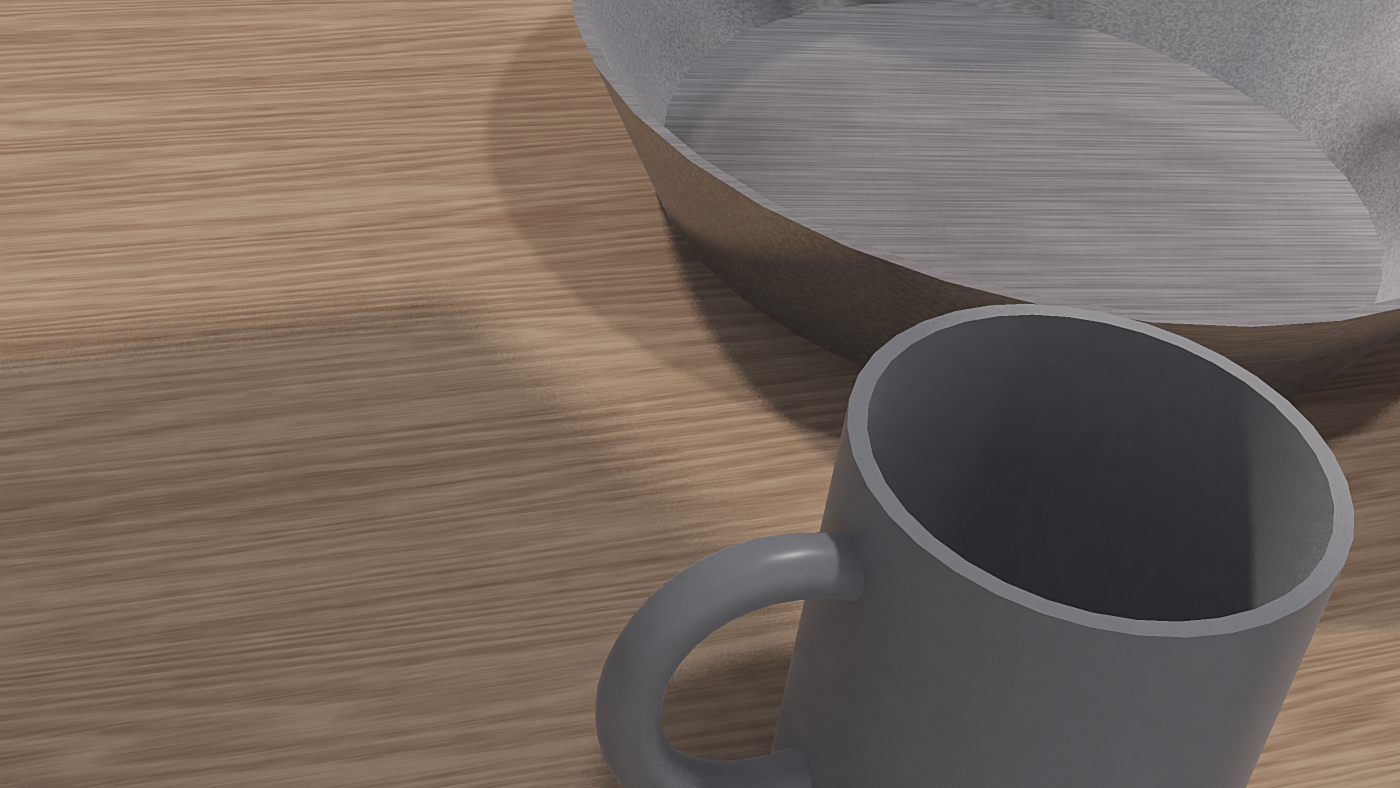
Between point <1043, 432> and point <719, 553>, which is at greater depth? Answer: Point <1043, 432>
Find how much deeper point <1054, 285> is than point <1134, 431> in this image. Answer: Roughly 142 mm
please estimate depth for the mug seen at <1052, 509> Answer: Roughly 356 mm
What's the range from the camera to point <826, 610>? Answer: Roughly 311 mm
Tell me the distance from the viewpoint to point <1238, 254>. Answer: Roughly 505 mm
